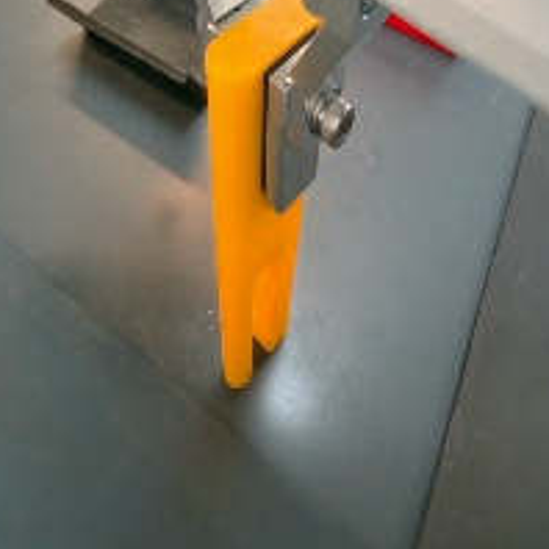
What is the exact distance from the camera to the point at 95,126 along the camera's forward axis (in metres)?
0.29

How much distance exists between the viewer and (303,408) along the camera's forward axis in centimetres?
23.3

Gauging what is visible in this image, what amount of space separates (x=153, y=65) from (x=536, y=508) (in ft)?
0.88

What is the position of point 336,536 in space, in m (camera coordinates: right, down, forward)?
(0.029, 0.091, 0.208)

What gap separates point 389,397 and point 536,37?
195 millimetres

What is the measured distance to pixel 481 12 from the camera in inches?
2.58

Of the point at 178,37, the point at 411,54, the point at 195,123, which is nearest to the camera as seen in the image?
the point at 195,123

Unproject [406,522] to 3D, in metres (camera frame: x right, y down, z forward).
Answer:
(0.063, 0.090, 0.218)

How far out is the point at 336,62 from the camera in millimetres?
108

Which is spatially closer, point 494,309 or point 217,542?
point 217,542

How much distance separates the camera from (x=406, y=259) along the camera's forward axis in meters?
0.28

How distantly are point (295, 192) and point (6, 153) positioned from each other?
23.6 cm

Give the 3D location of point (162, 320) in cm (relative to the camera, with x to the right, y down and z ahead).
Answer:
(-6.4, 1.9, 24.4)

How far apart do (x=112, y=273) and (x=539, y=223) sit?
254 millimetres

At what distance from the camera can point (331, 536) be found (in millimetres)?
204

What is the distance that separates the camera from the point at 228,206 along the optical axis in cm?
14.5

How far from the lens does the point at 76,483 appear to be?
0.495 ft

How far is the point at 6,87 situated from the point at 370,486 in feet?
1.04

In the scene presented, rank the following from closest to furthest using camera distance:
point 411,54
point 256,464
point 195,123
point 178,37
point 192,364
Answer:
point 256,464, point 192,364, point 195,123, point 178,37, point 411,54

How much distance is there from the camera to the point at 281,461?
8.72 inches

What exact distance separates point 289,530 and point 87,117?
24.2cm

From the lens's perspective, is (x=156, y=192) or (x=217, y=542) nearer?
(x=217, y=542)

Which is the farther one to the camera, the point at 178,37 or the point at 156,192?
the point at 178,37
